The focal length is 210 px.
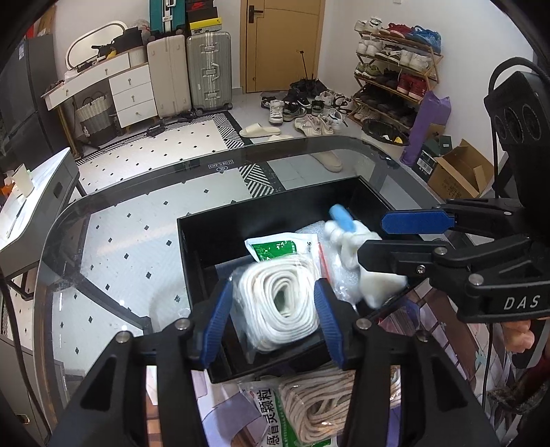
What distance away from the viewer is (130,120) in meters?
1.272

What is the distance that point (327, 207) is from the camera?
204 mm

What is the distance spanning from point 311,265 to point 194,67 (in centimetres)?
174.3

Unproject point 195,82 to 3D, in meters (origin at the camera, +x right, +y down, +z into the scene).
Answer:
(-0.621, -1.148, 1.288)

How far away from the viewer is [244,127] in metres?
1.356

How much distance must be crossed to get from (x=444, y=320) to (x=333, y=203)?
19.1cm

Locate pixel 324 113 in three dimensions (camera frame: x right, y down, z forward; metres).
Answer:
(0.388, -0.880, 1.423)

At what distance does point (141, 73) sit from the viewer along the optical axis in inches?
40.30

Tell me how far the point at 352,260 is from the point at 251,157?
27.6cm

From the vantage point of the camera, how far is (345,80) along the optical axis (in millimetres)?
1705

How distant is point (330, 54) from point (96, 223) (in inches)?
101.78

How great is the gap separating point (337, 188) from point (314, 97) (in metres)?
2.056

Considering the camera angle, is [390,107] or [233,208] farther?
[390,107]

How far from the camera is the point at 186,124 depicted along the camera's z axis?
4.599 ft

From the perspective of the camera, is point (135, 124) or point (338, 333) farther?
point (135, 124)

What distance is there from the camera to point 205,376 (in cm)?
13.4

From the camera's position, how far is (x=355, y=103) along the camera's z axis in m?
1.560

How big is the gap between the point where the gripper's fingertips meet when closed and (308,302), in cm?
3.3

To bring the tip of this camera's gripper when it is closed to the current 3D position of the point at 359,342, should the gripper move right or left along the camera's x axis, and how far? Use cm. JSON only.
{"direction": "right", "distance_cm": 3.1}

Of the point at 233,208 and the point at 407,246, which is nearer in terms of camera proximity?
the point at 407,246

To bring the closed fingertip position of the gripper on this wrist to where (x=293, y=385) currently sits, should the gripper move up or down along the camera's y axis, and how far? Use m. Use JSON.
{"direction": "down", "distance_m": 0.068}

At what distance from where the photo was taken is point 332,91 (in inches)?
71.30

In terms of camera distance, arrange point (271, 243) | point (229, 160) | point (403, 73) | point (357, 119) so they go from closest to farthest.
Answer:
point (271, 243)
point (229, 160)
point (403, 73)
point (357, 119)

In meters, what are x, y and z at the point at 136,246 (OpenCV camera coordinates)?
(-0.542, 0.072, 0.706)

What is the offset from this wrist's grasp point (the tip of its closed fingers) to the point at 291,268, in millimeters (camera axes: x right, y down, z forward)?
(13, -5, 26)

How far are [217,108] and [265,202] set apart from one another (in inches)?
68.76

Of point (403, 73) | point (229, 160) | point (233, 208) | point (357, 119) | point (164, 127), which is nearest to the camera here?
point (233, 208)
